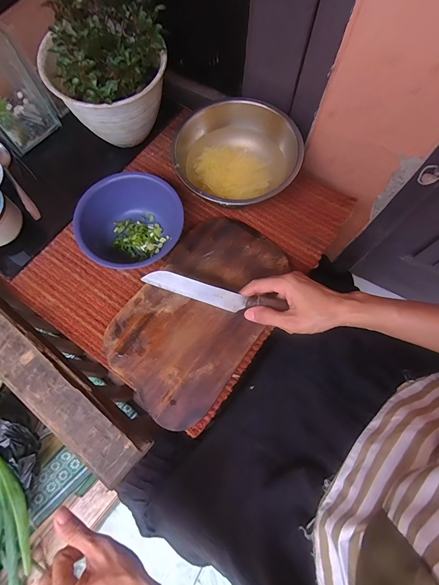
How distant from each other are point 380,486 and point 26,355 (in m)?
0.438

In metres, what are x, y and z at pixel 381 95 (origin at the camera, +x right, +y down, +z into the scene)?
(0.215, -0.262, 0.417)

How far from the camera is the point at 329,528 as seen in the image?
31.8cm

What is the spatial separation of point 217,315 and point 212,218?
6.77 inches

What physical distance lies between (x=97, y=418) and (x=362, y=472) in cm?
31.1

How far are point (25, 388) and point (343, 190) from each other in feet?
1.987

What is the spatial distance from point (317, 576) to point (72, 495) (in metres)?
0.474

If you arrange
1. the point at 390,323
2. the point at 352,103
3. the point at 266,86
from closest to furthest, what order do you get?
1. the point at 390,323
2. the point at 352,103
3. the point at 266,86

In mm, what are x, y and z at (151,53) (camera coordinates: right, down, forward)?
(-97, -342, 450)

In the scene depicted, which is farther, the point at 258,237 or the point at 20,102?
the point at 20,102

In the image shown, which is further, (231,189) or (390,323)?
(231,189)

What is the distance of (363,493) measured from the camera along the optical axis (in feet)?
1.033

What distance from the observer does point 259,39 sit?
0.445 meters

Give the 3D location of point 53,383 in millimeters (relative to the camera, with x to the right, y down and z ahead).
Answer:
(-214, 118, 406)

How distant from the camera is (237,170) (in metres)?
0.516

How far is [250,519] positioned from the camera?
14.92 inches

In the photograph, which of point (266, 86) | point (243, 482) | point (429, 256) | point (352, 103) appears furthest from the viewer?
point (429, 256)

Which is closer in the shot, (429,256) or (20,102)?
(20,102)

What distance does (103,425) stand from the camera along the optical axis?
0.392 metres

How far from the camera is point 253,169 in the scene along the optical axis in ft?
1.699

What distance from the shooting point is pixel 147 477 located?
480mm

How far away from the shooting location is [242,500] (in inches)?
15.49

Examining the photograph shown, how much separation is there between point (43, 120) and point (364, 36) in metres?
0.497
